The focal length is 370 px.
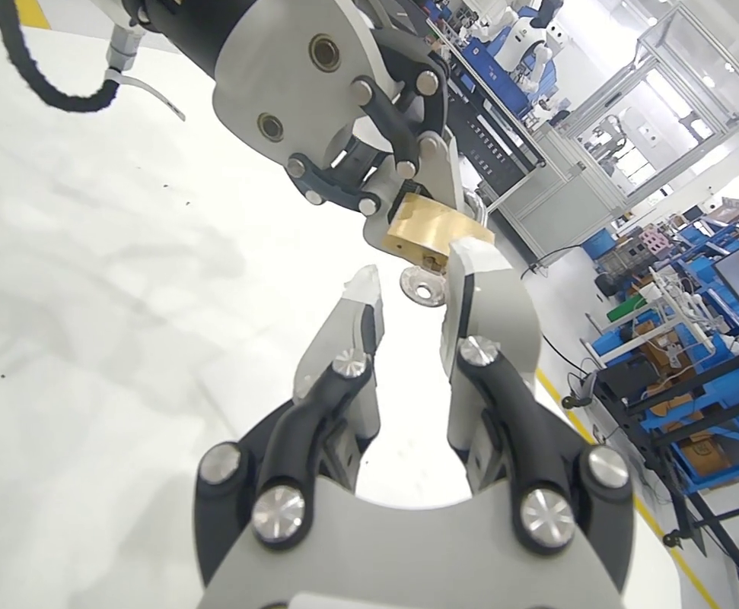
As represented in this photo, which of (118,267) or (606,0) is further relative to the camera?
(606,0)

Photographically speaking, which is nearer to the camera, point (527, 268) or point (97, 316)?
point (97, 316)

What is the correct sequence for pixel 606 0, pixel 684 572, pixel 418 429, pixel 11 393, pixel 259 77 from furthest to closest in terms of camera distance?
pixel 606 0 > pixel 684 572 > pixel 418 429 > pixel 11 393 > pixel 259 77

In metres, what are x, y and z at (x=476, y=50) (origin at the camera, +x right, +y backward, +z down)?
(0.803, -2.470, -1.914)

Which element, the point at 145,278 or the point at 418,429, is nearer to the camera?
the point at 145,278

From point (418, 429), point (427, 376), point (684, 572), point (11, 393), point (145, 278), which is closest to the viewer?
point (11, 393)

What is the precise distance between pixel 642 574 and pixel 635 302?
13.482 feet

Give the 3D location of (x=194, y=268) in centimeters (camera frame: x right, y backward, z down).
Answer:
(-14.4, -30.8, -3.0)

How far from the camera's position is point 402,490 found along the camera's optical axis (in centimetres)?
31.5

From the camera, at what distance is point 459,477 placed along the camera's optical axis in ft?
1.184

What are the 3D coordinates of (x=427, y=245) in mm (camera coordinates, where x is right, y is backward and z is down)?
(26, -155, -26)

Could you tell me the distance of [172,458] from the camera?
23.6cm

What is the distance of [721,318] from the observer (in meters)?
2.597

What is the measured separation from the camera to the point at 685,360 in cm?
241.2

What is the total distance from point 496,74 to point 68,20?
2.486 meters

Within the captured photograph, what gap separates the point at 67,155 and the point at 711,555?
359.9 cm

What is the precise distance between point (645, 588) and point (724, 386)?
8.129 ft

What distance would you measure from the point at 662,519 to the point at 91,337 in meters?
2.923

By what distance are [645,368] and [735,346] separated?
2.939ft

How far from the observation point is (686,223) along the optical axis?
459.0cm

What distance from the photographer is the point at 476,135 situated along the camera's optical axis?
2.710 metres

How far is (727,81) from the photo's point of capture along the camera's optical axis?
7.489 feet

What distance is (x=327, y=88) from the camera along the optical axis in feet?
0.466
